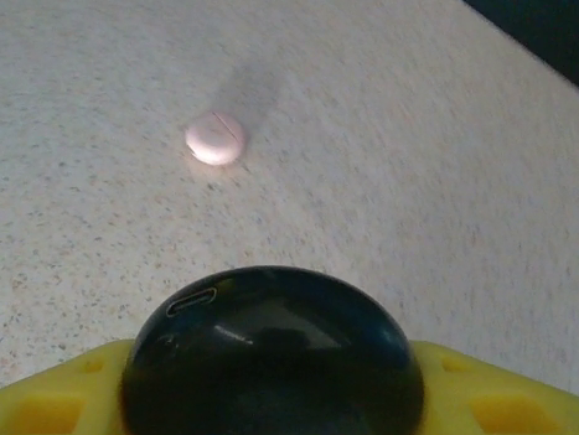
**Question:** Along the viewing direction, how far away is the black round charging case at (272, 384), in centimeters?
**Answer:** Maybe 7 cm.

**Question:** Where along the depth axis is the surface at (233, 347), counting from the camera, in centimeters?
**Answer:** That's 7 cm.

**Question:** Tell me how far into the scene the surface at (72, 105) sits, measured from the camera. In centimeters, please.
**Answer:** It's about 39 cm away.

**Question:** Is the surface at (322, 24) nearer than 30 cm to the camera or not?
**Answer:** no

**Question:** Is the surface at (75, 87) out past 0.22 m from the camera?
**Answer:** yes

